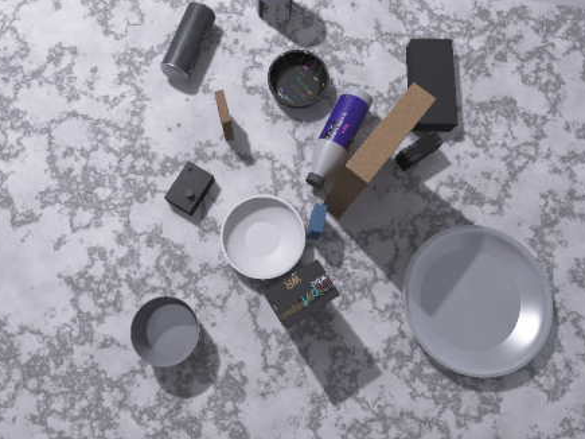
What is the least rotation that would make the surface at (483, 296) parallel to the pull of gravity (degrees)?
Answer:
90°
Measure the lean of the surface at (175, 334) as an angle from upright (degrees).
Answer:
90°
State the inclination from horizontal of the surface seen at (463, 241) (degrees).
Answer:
33°
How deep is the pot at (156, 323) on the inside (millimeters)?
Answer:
57 millimetres
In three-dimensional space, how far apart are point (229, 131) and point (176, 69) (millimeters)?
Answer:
140 millimetres
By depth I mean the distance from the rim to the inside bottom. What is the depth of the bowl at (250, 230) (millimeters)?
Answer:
31 millimetres
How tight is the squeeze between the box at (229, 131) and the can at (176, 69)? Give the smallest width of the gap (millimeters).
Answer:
72 millimetres
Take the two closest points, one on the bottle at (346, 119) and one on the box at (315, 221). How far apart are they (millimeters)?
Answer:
37 millimetres
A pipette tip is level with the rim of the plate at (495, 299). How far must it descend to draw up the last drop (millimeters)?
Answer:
26 millimetres
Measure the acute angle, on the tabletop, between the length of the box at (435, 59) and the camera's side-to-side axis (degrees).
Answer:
90°
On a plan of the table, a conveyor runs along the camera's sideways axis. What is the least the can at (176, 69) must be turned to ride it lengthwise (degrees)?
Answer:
70°
